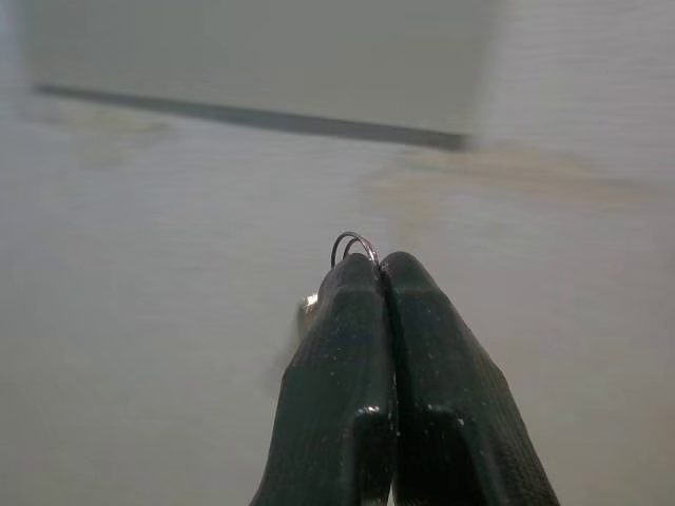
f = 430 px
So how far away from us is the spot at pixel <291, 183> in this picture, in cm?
26.3 cm
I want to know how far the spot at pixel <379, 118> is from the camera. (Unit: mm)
236 mm
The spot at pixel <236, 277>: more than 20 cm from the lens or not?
yes
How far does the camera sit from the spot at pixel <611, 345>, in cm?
27.1 cm
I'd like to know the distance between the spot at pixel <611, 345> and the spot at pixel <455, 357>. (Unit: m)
0.266 m
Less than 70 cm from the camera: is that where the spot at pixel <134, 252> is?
yes
